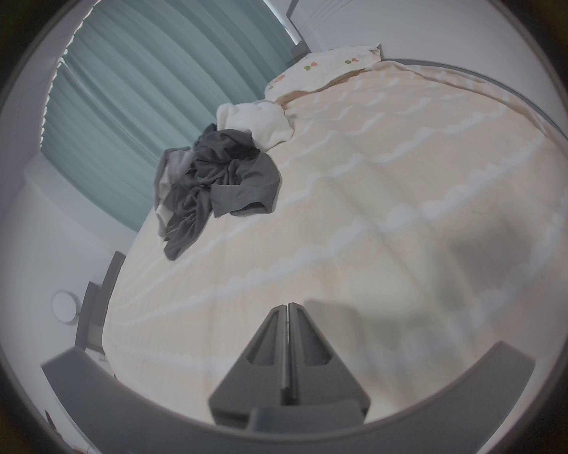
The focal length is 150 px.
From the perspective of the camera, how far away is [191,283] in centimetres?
19.5

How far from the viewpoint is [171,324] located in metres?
0.175

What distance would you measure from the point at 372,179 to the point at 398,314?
11.1cm

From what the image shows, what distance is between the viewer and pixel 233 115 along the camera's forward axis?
266 mm

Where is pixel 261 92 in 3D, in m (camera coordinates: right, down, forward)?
(-0.192, -1.150, 1.045)

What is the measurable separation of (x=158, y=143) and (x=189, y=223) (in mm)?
1653

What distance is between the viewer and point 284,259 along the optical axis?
0.436 feet

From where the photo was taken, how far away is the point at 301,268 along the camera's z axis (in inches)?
4.69

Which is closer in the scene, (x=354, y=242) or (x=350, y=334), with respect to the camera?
(x=350, y=334)

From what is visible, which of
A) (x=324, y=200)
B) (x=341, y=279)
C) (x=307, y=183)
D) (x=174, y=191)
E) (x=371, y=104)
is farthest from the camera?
(x=174, y=191)

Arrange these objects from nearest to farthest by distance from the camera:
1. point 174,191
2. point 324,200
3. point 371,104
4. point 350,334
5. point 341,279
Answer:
point 350,334 → point 341,279 → point 324,200 → point 371,104 → point 174,191

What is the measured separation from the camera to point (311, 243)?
12.7 centimetres

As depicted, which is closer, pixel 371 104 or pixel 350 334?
pixel 350 334

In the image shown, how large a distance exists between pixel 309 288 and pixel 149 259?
55.1 cm

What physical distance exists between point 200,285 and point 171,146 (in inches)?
68.66

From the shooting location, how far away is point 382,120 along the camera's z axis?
0.160 metres

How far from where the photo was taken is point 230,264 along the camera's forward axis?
16.9cm

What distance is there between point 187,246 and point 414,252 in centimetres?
32.9

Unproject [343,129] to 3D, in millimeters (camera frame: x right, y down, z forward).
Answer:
(88, -143, 193)

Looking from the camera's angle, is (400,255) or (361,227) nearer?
(400,255)

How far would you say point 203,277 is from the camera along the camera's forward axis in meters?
0.186

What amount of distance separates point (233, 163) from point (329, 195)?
0.216 meters

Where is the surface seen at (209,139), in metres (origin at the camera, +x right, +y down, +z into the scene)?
(-0.142, -0.167, 0.250)
